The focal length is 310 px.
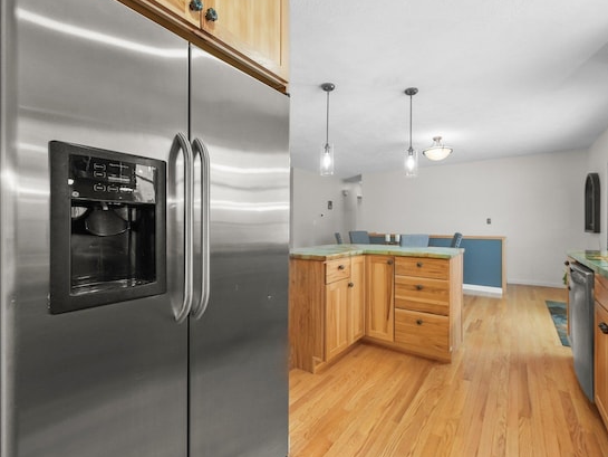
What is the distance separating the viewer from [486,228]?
19.6 feet

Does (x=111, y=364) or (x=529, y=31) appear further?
(x=529, y=31)

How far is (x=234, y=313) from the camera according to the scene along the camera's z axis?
1.02 meters

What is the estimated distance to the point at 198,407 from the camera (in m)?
0.93

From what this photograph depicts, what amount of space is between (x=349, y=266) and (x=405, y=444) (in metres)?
1.26

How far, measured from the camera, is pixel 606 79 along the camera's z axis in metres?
2.50

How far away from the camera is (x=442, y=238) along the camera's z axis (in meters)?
5.30

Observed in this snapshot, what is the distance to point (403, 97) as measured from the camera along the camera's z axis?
3037mm

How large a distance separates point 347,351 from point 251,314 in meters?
1.83

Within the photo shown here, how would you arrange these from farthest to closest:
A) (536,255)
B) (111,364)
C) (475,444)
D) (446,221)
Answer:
(446,221), (536,255), (475,444), (111,364)

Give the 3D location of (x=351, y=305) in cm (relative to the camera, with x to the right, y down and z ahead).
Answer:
(40, 63, 256)

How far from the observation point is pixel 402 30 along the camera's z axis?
1963 mm

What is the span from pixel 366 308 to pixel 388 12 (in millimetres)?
2182

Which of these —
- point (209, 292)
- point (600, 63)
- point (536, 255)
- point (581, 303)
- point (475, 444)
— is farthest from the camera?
point (536, 255)

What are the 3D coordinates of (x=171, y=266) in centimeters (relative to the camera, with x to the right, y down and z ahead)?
(-35, 10, 85)

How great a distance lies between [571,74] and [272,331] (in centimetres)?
312

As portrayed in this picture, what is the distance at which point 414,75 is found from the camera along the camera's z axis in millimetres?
2557

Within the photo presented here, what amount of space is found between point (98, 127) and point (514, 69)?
2.92 meters

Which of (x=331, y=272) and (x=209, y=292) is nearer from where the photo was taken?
(x=209, y=292)

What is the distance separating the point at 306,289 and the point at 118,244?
5.52 ft

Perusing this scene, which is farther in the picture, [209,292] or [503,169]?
[503,169]

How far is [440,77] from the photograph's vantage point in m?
2.57

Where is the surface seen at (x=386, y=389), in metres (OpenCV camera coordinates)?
(0.56, 1.08, 2.07)
